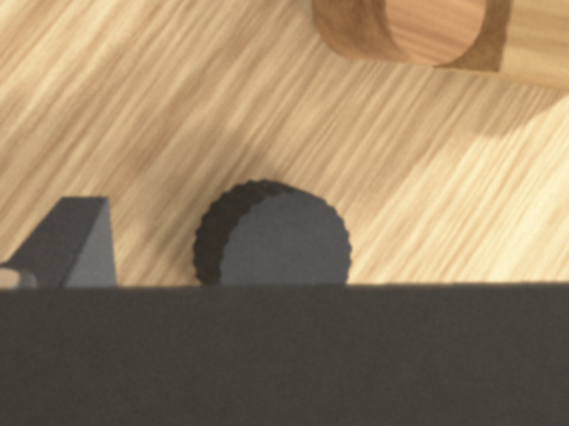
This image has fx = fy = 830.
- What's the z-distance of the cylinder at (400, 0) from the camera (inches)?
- Approximately 6 inches
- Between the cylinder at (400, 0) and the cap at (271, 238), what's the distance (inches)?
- Approximately 2 inches
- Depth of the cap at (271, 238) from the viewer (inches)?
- Approximately 7 inches
